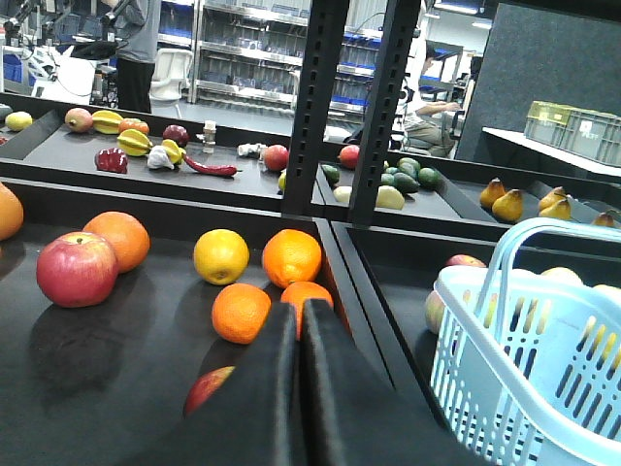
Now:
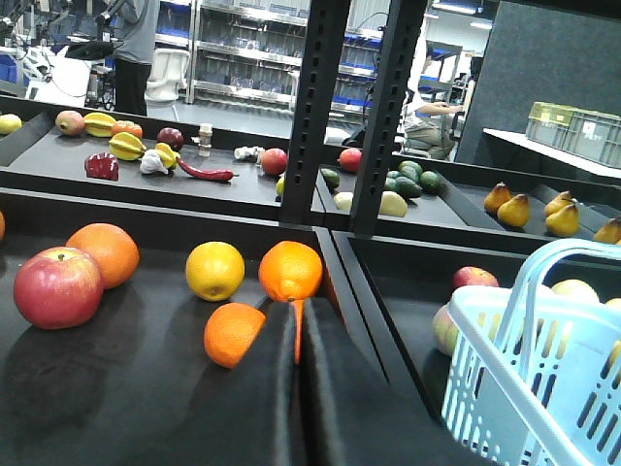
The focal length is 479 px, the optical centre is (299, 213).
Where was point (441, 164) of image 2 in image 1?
[439, 161]
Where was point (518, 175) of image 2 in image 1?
[513, 171]
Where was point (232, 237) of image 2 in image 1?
[236, 226]
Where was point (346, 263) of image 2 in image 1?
[345, 251]
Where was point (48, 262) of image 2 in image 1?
[67, 245]
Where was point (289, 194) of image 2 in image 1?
[290, 187]
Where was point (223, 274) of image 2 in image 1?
[229, 259]
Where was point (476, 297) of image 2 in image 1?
[462, 276]
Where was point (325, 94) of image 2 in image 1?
[325, 92]
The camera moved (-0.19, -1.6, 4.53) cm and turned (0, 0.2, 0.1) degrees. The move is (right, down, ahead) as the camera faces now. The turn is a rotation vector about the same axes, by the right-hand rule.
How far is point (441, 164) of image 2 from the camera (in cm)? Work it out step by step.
Same point in image 1: (439, 161)
Lens distortion: small
Without the rotation = (439, 161) rotated by (0, -0.2, -0.1) degrees = (437, 161)
Parallax in x = 437 - 441 = -4 px, too small to triangulate
Estimated depth: about 163.7 cm
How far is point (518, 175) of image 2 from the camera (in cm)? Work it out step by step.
Same point in image 1: (513, 171)
Lens distortion: small
Without the rotation = (513, 171) rotated by (0, -0.2, -0.1) degrees = (511, 171)
Parallax in x = 511 - 518 = -7 px, too small to triangulate
Estimated depth: about 167.2 cm
